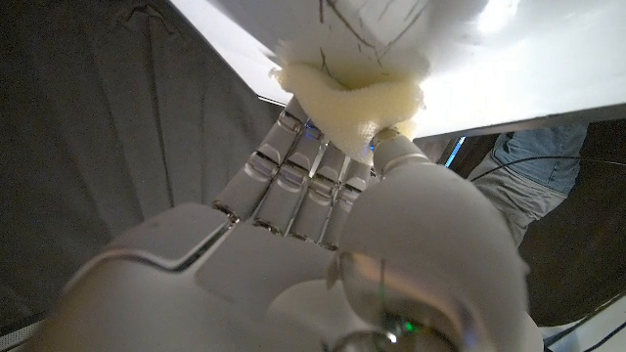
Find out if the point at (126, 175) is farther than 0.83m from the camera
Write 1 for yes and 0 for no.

0

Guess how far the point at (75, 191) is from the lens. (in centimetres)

It's roughly 50.4cm from the lens.

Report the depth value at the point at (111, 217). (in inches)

About 22.7in.

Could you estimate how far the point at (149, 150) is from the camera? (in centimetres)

I'd estimate 55.4cm.

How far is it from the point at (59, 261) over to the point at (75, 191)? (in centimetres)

18.6cm

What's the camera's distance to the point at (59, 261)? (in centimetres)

Roughly 54.1cm from the viewpoint.

